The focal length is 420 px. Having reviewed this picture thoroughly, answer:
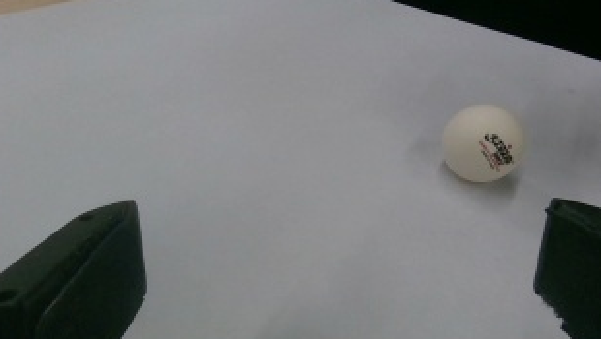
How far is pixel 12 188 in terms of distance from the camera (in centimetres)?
19.0

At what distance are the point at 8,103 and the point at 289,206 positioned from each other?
0.585 feet

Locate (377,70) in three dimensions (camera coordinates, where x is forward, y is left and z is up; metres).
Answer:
(0.323, -0.058, 0.075)

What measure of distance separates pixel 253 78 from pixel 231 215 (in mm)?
133

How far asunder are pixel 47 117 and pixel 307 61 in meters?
0.180

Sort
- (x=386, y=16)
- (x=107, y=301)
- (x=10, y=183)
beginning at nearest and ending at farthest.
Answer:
(x=107, y=301)
(x=10, y=183)
(x=386, y=16)

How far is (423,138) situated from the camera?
25.7cm

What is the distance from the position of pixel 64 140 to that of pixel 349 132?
0.518 feet

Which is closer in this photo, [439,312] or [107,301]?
[107,301]

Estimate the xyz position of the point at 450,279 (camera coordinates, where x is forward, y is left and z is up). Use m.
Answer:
(0.175, -0.063, -0.047)

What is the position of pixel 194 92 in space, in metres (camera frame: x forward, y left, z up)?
(0.273, 0.068, 0.050)

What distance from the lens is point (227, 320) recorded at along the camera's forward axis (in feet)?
0.492

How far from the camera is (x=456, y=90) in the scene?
31.1 centimetres

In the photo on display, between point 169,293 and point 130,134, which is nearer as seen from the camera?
point 169,293

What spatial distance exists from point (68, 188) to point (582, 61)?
41.3 cm

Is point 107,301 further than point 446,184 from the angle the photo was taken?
No

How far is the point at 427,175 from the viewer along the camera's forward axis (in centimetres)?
22.9

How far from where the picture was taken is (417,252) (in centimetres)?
18.4

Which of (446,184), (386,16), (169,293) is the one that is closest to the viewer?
(169,293)

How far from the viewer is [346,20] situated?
15.72 inches

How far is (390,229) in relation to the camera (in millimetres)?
194

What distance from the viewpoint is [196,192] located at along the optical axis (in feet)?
0.659

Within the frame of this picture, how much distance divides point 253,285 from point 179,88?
161 mm
